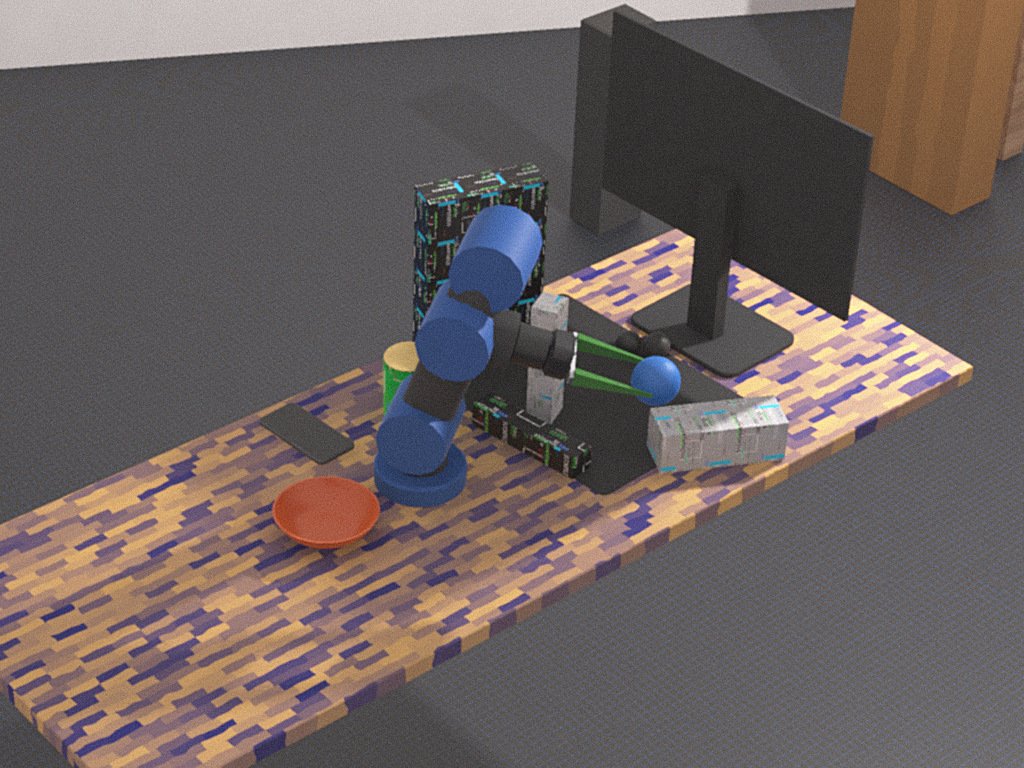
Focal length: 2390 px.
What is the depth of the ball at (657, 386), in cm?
317.0
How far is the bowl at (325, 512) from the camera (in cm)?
329.2
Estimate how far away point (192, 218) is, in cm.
556.9
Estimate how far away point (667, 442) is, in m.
3.407
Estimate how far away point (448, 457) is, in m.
3.398
